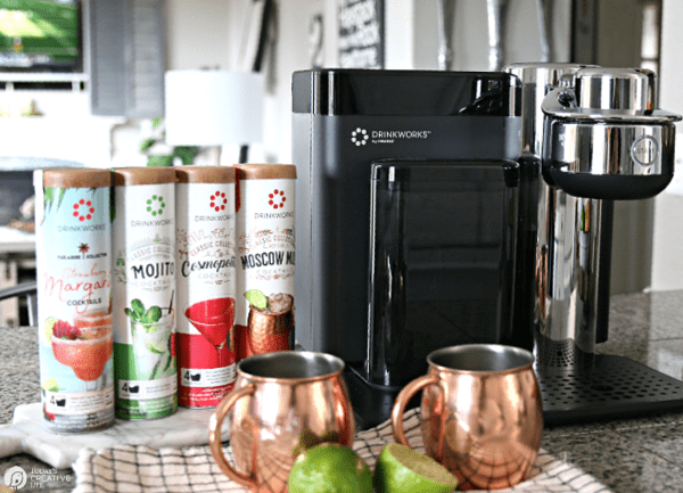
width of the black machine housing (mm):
215
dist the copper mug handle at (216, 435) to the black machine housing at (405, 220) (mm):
303
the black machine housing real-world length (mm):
319
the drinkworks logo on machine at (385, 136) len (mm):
74
